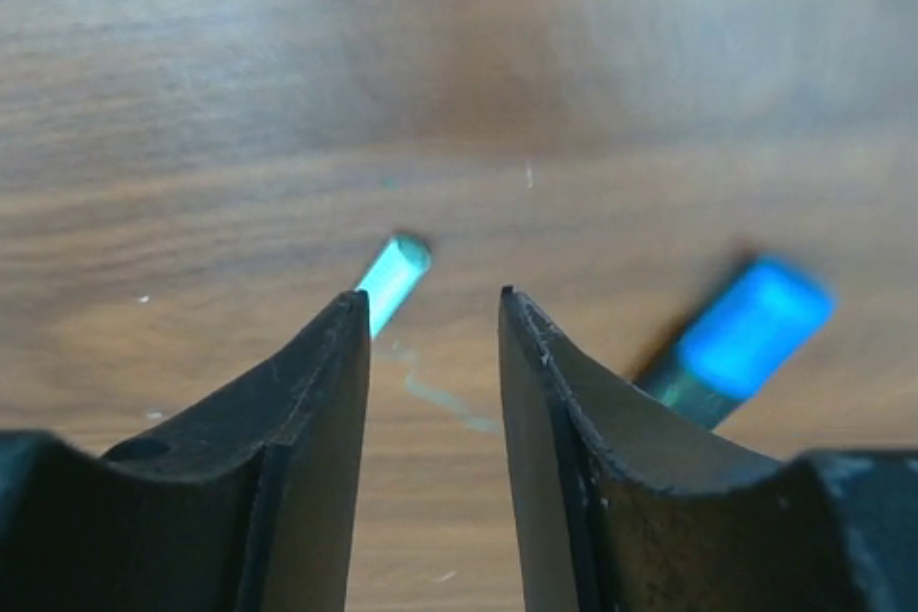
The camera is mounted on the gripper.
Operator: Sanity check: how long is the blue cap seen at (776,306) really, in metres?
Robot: It measures roughly 0.037 m.
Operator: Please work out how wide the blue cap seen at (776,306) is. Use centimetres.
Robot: 2.4 cm, roughly.
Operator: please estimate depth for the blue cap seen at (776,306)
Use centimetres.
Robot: Somewhere near 18.9 cm.
